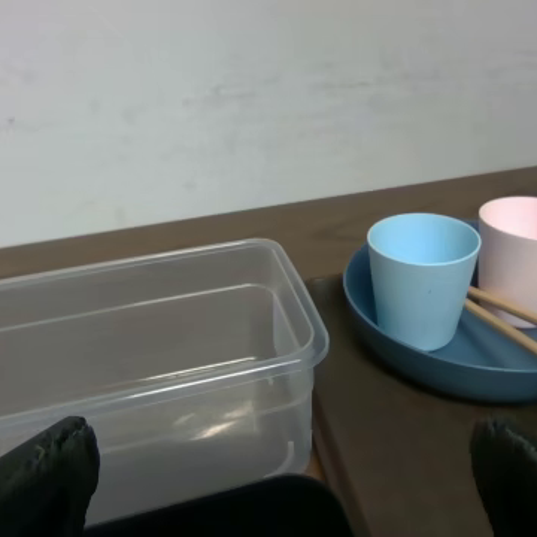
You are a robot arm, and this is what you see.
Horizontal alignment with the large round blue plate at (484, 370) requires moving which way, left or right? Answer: Hmm, right.
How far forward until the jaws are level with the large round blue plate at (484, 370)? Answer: 0.161 m forward.
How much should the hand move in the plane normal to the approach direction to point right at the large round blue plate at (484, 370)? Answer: Move 0.121 m right and 0.108 m down.
